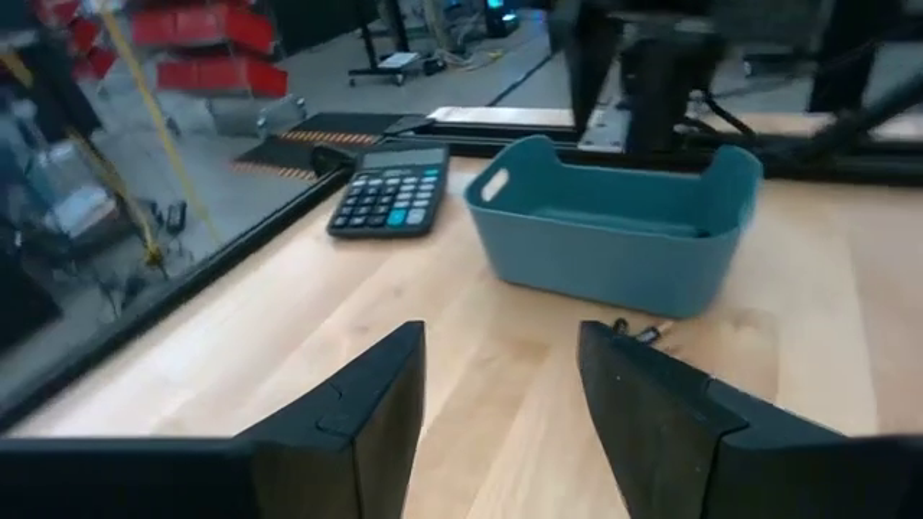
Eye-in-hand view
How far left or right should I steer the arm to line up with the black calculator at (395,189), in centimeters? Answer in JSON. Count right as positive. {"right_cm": -9.0}
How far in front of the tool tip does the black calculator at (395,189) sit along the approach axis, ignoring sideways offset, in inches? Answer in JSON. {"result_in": 16.8}
